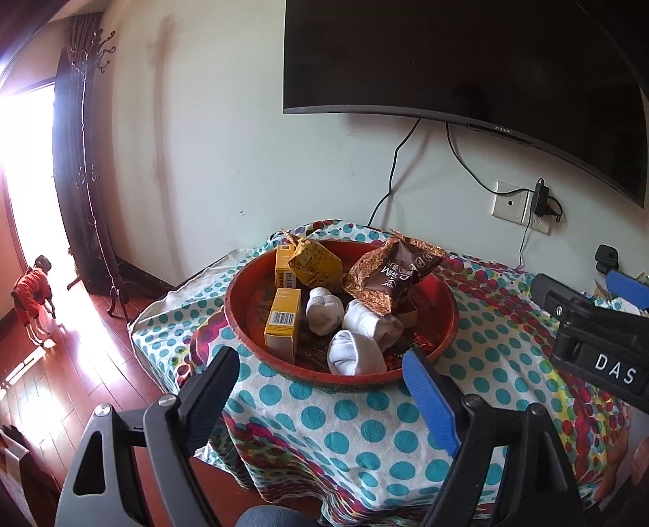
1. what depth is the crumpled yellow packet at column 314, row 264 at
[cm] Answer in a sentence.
The crumpled yellow packet at column 314, row 264 is at a depth of 37.1cm.
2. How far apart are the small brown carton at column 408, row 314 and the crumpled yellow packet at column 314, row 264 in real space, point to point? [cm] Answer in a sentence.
The crumpled yellow packet at column 314, row 264 lies at a distance from the small brown carton at column 408, row 314 of about 15.4cm.
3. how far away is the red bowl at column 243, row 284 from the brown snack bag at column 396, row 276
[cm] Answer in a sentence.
The real-world distance between the brown snack bag at column 396, row 276 and the red bowl at column 243, row 284 is approximately 22.6cm.
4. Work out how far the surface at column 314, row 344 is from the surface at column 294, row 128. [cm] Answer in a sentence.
Measured point to point, the surface at column 314, row 344 and the surface at column 294, row 128 are 58.3cm apart.
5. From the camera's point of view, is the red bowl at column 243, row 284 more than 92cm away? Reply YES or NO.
NO
